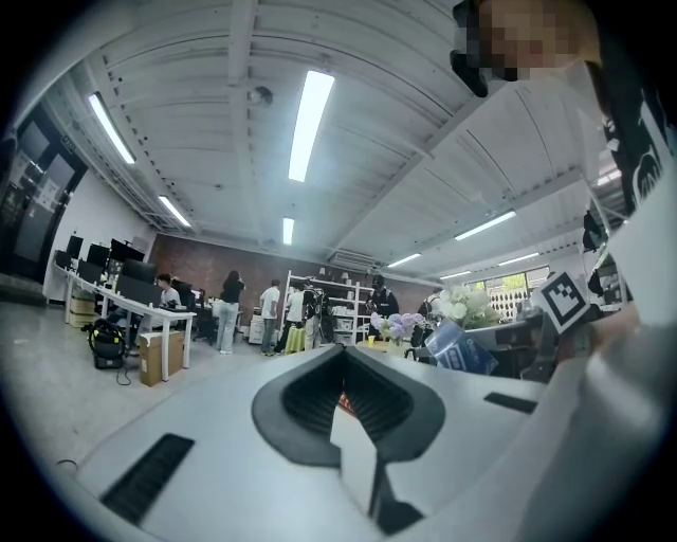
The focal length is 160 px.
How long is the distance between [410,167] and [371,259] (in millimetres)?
3271

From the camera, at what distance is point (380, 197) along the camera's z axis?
2323 millimetres

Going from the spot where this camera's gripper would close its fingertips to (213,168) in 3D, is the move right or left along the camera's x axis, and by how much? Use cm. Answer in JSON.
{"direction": "left", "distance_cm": 200.6}

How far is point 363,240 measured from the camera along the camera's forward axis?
3.966m

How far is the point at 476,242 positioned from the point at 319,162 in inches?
158.55

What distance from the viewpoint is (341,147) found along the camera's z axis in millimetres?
1652

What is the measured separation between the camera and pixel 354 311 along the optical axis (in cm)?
444.7

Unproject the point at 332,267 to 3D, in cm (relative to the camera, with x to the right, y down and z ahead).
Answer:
(-25.8, -9.3, 495.5)

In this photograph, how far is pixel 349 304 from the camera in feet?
15.364

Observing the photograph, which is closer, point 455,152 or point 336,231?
point 455,152

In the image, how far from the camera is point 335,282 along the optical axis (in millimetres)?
4857

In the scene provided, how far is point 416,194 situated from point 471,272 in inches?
172.93

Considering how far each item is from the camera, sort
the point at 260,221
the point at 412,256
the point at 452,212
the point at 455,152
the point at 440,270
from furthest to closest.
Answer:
the point at 440,270 → the point at 412,256 → the point at 260,221 → the point at 452,212 → the point at 455,152

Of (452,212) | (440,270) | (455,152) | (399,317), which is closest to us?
(399,317)

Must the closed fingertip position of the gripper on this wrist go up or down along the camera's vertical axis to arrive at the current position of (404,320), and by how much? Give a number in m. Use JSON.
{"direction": "down", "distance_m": 0.125}

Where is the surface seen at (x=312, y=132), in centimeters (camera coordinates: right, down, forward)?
(-25.2, -122.1, 114.7)

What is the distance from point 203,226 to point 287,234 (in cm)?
273.3

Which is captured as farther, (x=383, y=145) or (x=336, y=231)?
(x=336, y=231)

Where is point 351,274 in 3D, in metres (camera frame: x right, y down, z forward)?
(0.343, 0.142, 5.059)

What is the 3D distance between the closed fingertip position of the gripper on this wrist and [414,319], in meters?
0.513

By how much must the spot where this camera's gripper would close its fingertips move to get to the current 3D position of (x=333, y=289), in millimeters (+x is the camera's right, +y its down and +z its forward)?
(-221, 516, 4559)

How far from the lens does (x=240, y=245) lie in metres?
4.168

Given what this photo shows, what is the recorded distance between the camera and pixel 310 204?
2.796m

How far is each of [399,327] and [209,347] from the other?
11.645 ft

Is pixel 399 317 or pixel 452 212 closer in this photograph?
pixel 399 317

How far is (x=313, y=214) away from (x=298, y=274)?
2.117 metres

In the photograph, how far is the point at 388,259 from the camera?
191.11 inches
